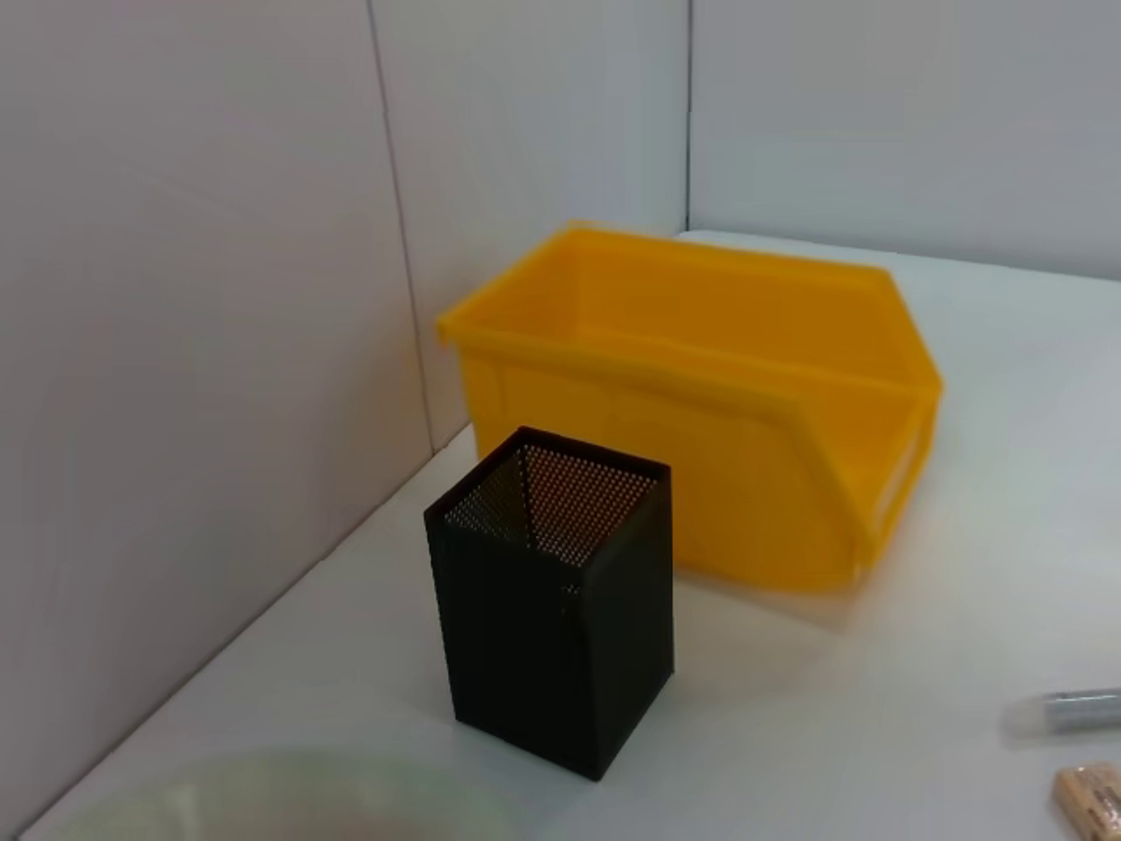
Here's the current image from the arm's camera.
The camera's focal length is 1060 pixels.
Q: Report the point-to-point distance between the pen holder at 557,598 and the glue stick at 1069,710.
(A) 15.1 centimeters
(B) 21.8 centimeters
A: B
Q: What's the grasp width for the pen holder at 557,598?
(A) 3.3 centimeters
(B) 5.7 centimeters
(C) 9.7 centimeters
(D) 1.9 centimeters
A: C
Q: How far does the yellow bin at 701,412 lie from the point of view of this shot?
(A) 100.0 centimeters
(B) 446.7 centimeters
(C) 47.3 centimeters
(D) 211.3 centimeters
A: C
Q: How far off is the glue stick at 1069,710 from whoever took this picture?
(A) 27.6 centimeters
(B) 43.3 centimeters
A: B
